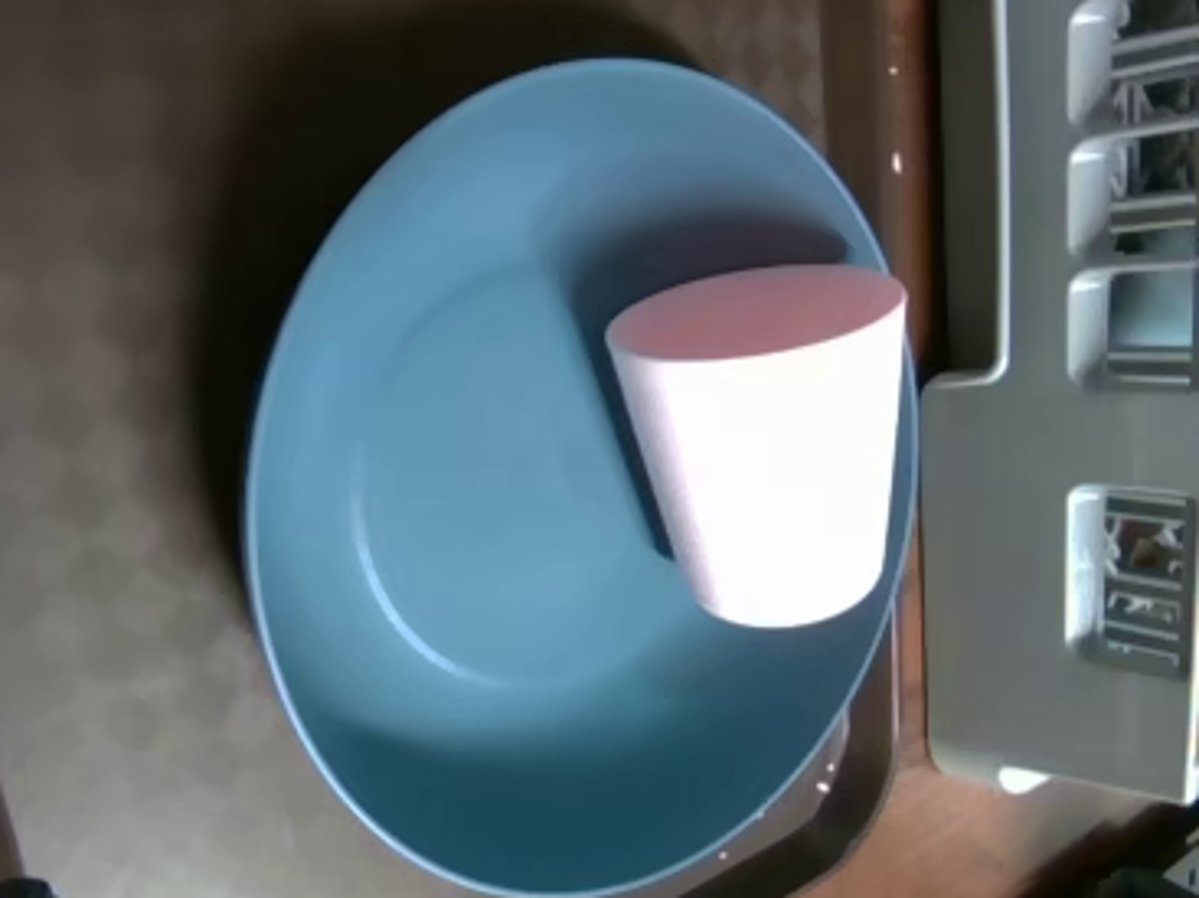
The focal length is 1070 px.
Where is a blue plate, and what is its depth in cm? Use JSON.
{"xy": [553, 729], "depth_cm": 30.8}
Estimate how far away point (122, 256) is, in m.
0.227
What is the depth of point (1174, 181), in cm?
32.7
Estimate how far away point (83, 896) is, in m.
0.243
